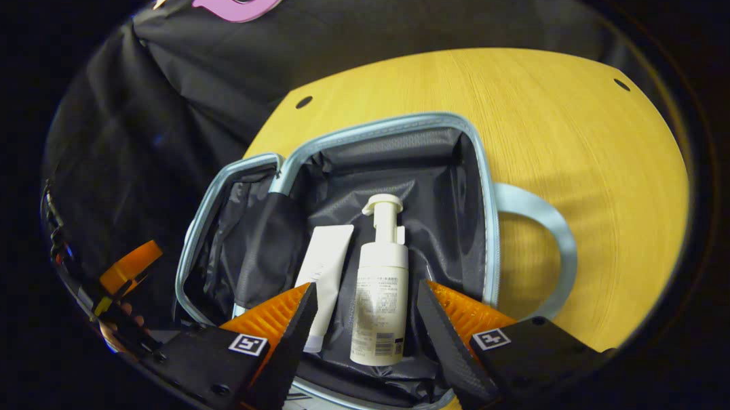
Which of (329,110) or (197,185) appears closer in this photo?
(329,110)

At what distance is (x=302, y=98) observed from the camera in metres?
0.522

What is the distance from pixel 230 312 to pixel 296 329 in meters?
0.261

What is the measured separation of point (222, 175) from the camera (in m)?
0.292

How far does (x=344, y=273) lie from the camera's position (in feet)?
0.758

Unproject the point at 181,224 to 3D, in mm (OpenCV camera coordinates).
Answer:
(-861, 116, 744)

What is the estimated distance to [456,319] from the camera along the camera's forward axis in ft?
0.294

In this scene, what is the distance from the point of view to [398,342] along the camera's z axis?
0.139 m

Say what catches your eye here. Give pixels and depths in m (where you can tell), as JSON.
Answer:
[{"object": "white pump bottle", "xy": [382, 266], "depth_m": 0.173}, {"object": "table", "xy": [575, 137]}, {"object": "white tube", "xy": [328, 256], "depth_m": 0.237}]

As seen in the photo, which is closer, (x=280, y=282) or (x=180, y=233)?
(x=280, y=282)

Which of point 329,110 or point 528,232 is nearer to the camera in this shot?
point 528,232

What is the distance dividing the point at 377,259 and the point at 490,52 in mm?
568

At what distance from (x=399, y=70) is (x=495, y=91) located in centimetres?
23.2

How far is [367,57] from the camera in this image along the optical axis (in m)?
0.444

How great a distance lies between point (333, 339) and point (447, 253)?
163mm

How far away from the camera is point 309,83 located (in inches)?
21.77

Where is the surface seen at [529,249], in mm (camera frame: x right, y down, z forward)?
(165, 53, 168)

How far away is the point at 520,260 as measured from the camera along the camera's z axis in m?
0.168
